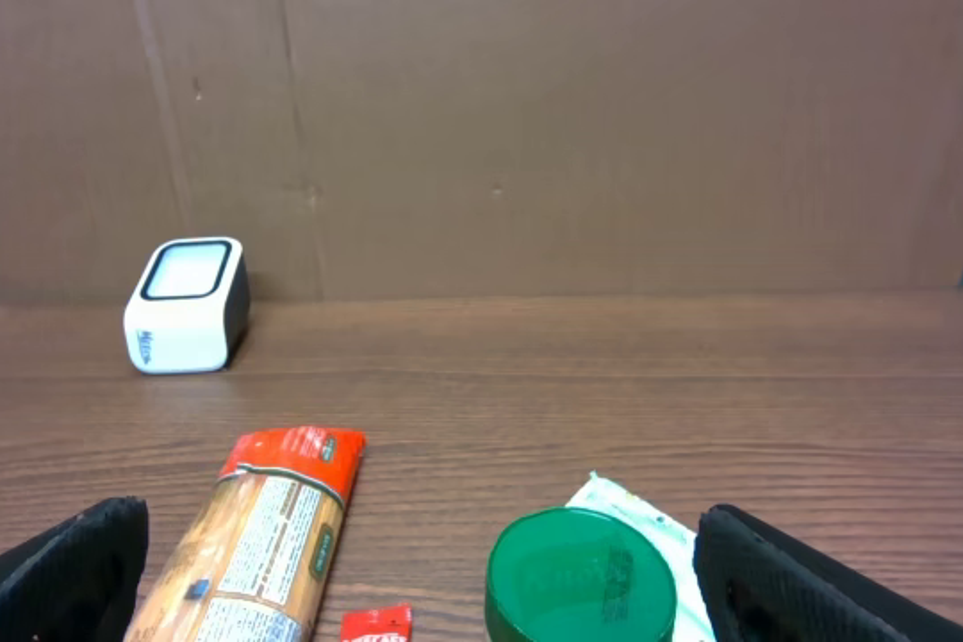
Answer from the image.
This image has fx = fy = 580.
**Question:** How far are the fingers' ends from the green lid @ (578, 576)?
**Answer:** Roughly 12.8 centimetres.

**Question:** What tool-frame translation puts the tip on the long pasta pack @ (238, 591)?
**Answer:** Left by 8.4 centimetres, down by 15.0 centimetres and forward by 11.4 centimetres.

